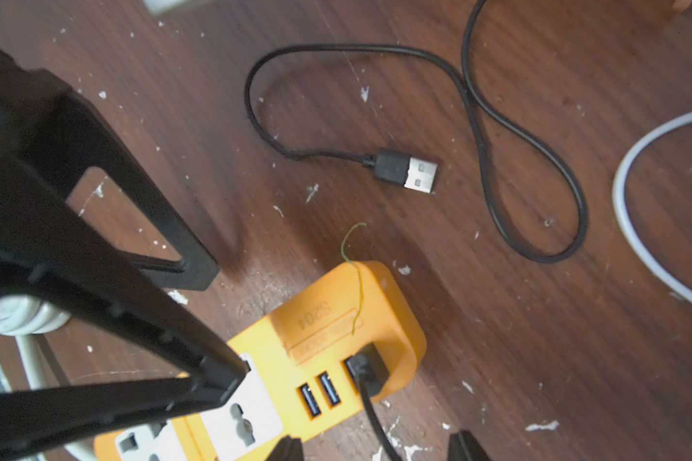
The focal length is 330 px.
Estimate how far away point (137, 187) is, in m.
0.128
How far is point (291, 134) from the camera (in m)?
0.166
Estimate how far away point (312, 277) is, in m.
0.163
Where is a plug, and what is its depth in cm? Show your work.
Location: (396, 167)
Edges: (373, 161), (433, 179)
Size in pixels = √((433 - 373)² + (179 - 161)²) = 63 px
Actual size ≈ 2.7 cm
Distance from the camera = focal length · actual size / size in pixels = 330 · 2.7 / 63 = 14.1 cm
